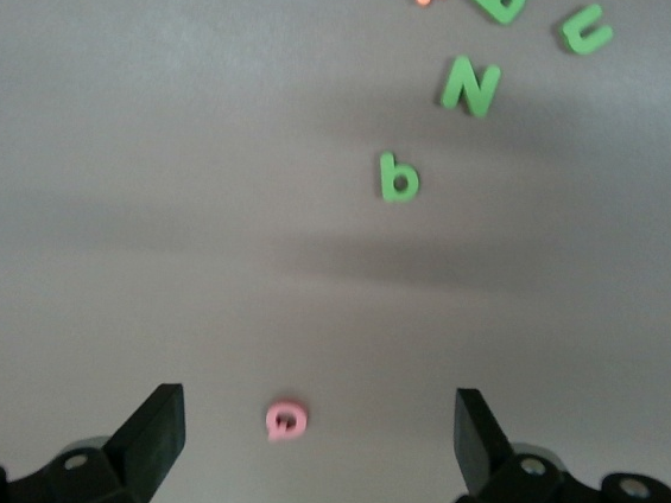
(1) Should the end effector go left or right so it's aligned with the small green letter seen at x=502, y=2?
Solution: right
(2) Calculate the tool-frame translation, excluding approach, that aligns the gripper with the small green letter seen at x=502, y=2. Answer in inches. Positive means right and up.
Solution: (4.1, 7.6)
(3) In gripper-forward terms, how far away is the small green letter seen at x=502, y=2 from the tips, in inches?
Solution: 5.2
